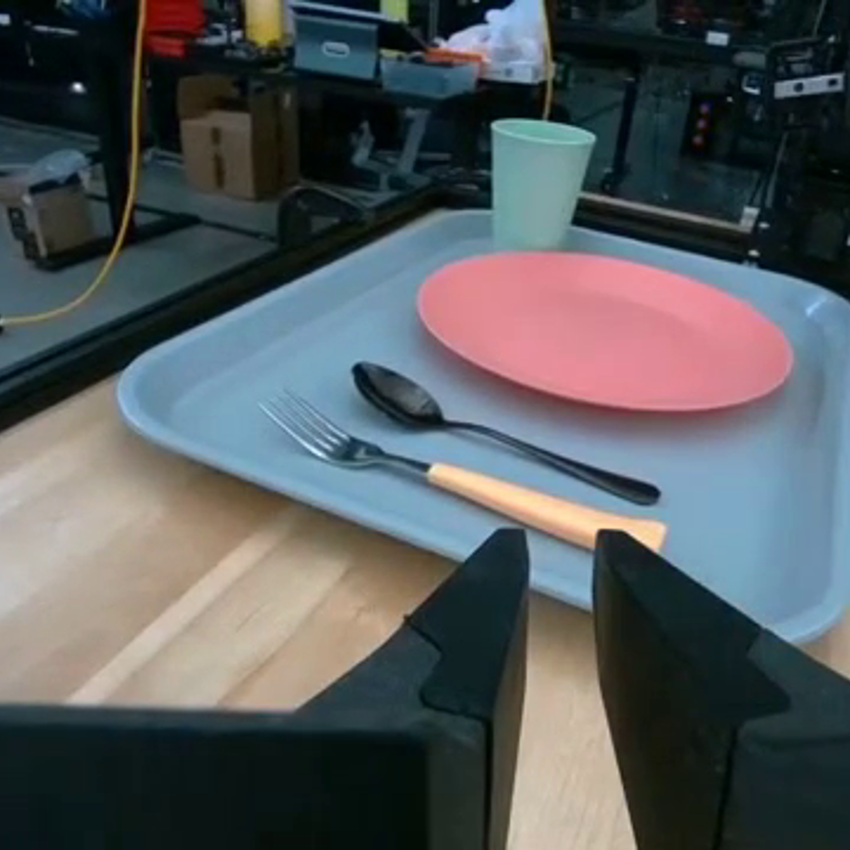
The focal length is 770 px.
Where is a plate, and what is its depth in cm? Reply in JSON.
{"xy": [600, 329], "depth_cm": 54.1}
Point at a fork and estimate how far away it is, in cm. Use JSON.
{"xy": [553, 515], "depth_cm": 35.1}
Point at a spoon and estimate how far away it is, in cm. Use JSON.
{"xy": [383, 388], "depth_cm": 42.1}
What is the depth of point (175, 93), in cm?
346.3
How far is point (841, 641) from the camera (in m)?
0.32
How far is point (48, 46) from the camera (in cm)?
266.6
